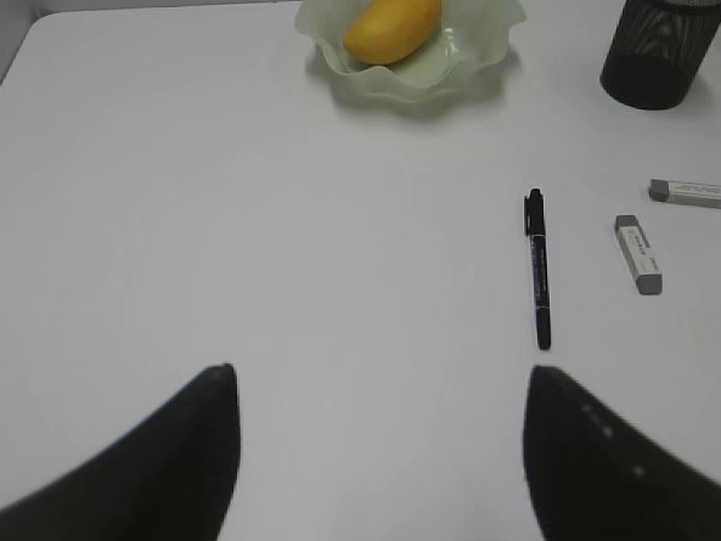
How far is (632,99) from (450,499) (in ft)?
1.308

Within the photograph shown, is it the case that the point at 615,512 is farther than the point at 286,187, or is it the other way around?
the point at 286,187

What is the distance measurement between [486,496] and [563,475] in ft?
0.851

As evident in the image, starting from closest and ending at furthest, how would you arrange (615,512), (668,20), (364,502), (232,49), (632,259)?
(615,512) < (364,502) < (632,259) < (668,20) < (232,49)

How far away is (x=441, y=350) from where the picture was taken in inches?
15.55

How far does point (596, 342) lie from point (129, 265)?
1.086ft

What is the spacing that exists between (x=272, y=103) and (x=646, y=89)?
336mm

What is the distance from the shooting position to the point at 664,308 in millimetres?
413

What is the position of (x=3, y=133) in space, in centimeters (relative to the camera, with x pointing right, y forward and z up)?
(-31.5, 53.1, 12.1)

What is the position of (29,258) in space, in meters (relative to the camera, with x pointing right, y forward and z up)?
(-0.243, 0.445, 0.009)

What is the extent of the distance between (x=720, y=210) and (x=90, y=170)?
1.668 ft

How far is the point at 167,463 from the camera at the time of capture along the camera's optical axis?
8.6cm

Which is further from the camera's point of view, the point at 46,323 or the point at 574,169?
the point at 574,169

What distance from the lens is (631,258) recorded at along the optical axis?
43.0 cm

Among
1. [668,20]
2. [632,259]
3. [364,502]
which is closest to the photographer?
[364,502]

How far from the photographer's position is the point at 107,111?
0.549 metres

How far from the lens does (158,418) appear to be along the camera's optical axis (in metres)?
0.096

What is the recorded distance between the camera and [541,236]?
44.3 cm

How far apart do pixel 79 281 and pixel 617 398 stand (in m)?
0.370

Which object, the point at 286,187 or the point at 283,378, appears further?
the point at 286,187

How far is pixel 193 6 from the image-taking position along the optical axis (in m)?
0.660

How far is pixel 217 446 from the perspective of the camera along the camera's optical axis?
0.349 feet

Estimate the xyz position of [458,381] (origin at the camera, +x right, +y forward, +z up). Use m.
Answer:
(0.062, 0.382, -0.070)
